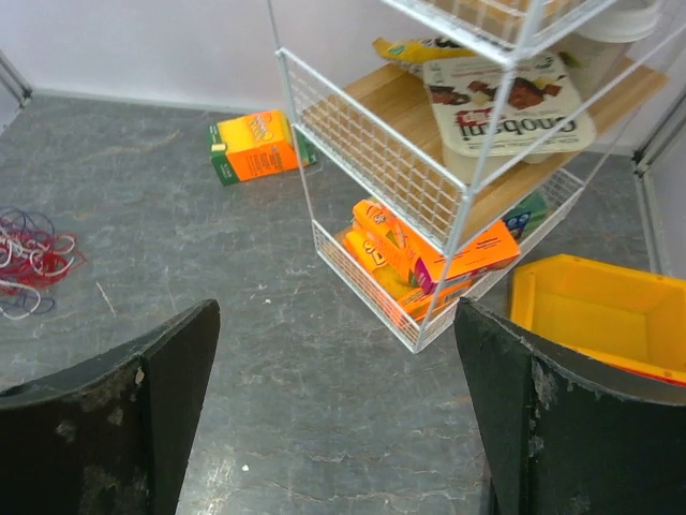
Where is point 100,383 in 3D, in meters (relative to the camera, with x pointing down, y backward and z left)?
(0.024, -0.078, 0.045)

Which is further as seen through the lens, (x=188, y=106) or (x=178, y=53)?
(x=188, y=106)

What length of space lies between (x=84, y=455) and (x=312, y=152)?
2.161ft

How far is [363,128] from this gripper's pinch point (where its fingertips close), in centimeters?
25.0

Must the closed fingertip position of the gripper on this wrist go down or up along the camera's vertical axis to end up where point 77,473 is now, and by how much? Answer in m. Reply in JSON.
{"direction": "down", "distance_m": 0.018}

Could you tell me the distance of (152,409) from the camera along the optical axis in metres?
0.10

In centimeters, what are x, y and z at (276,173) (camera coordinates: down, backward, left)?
(-13.7, -67.5, 10.5)

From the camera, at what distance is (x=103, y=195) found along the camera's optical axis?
2.225 ft

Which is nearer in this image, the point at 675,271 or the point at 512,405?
the point at 512,405

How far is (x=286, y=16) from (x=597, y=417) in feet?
2.25

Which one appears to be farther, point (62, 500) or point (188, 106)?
point (188, 106)

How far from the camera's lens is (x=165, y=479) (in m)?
0.10

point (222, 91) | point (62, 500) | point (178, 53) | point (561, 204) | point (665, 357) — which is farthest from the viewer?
point (222, 91)

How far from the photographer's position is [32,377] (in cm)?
52.9

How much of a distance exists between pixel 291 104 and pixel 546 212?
35.6 centimetres

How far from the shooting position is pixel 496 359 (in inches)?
4.34

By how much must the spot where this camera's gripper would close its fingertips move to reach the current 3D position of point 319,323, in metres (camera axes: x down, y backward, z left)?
(0.066, -0.394, 0.025)

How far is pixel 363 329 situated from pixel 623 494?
0.47m

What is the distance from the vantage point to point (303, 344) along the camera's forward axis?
0.53 m

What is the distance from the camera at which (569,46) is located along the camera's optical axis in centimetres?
33.9

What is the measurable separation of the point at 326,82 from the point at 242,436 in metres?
0.39

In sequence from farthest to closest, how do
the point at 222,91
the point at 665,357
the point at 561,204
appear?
the point at 222,91 → the point at 561,204 → the point at 665,357

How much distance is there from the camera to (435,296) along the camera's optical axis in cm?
36.0

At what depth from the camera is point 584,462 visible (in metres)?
0.07

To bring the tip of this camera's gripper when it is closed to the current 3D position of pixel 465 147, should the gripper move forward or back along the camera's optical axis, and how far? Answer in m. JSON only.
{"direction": "forward", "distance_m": 0.140}

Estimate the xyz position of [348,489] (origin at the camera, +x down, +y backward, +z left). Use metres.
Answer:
(0.248, -0.445, -0.008)

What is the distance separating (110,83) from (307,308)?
61.7cm
